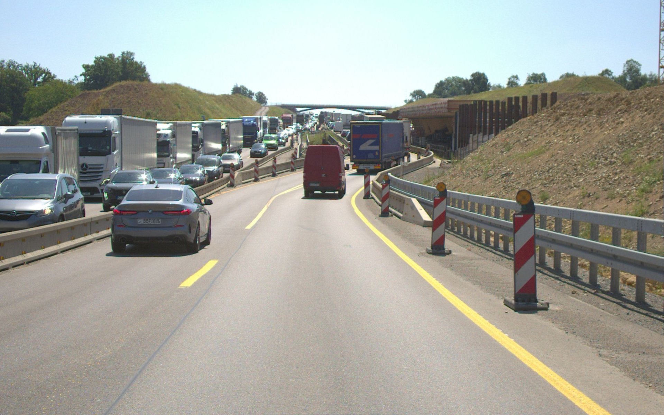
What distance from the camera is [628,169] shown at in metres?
40.2

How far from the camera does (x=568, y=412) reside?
8.36 meters

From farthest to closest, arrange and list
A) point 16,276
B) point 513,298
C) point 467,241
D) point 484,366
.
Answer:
point 467,241 → point 16,276 → point 513,298 → point 484,366

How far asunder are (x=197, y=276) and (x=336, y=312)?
543 cm

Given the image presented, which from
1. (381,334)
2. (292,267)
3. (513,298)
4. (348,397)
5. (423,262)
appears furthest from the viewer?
(423,262)

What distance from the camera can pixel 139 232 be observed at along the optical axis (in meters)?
22.9

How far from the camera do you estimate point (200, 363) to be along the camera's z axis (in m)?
10.2

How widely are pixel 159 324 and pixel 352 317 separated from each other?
91.7 inches

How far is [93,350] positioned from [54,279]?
7820mm

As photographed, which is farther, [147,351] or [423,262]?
[423,262]

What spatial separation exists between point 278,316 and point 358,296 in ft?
8.77

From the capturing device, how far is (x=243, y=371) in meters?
9.80

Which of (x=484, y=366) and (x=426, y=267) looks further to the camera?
(x=426, y=267)

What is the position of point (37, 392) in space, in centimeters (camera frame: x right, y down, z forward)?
(-215, 138, 870)

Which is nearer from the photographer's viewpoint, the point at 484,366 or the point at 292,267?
the point at 484,366

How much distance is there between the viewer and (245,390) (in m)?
8.89

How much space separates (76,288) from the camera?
17095 mm

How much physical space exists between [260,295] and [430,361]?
19.6 feet

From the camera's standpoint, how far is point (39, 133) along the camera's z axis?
129 feet

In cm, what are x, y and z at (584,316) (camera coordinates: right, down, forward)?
(311, 137, 1445)

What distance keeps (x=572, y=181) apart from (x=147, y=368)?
35.8m

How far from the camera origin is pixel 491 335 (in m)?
12.4

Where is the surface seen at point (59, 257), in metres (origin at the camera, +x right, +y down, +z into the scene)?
(-5.23, 1.05, 22.96)
